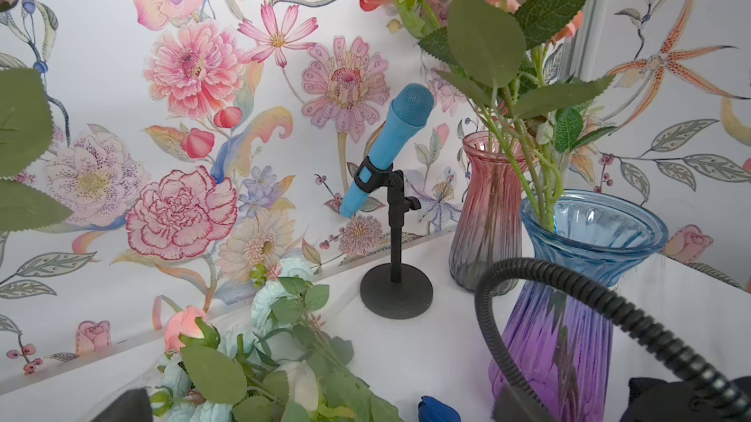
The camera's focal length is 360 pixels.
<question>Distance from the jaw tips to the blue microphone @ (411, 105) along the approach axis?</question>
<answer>About 13.9 in.</answer>
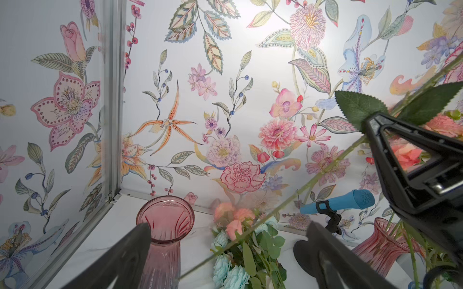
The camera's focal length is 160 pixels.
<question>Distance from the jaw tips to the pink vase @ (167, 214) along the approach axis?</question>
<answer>About 6.2 in.</answer>
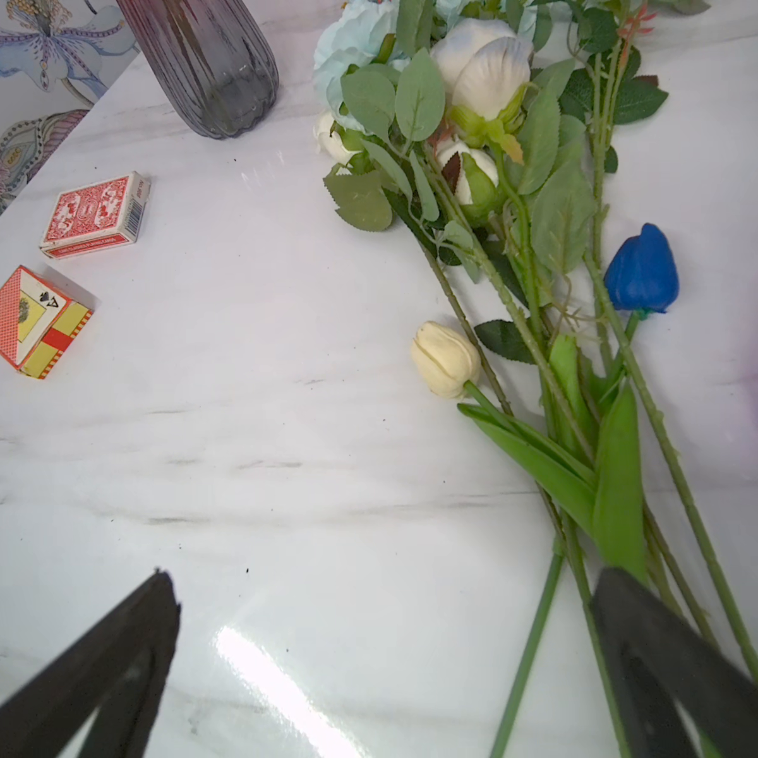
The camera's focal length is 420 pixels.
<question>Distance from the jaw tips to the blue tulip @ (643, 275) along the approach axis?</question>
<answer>About 6.1 in.</answer>
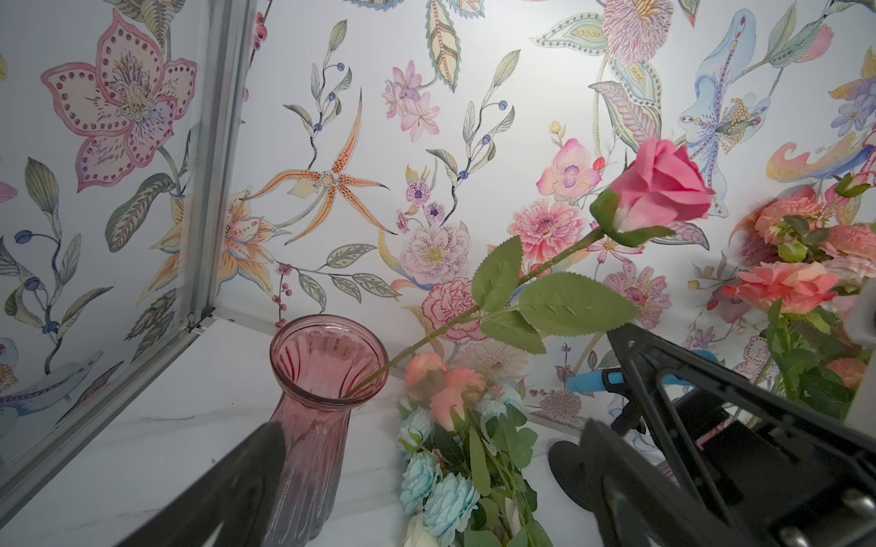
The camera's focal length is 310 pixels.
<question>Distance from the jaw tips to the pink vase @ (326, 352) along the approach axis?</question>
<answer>About 6.1 in.</answer>
